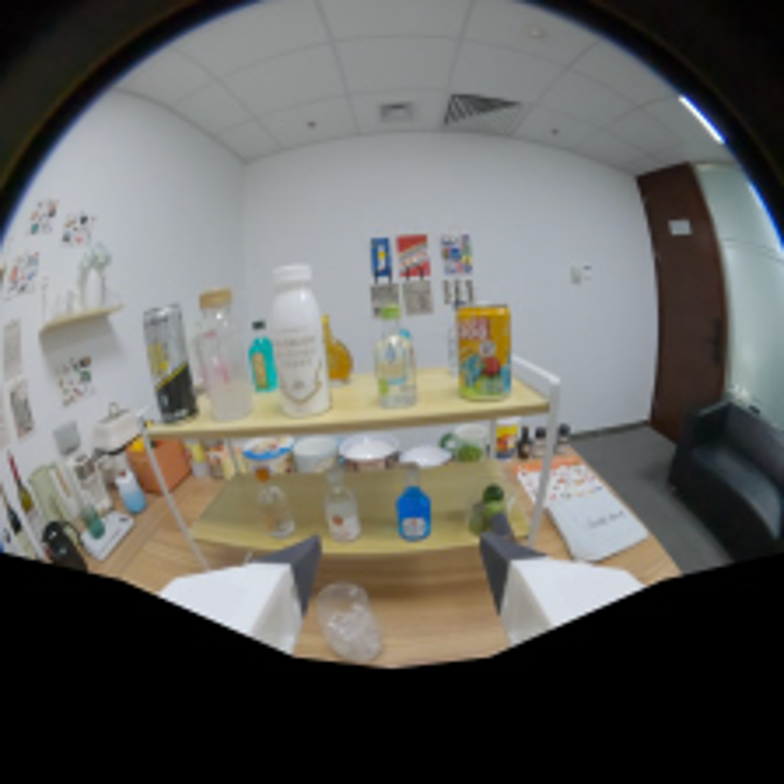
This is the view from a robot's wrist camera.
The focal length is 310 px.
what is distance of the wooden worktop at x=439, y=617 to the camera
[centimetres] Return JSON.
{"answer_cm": 36.1}
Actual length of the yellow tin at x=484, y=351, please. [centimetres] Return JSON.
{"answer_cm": 8.6}
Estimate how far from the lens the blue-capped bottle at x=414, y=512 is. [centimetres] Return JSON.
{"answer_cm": 32.6}
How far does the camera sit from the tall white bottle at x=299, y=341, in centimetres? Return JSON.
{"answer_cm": 27.3}
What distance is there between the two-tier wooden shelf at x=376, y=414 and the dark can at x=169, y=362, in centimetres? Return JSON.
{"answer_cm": 24.7}
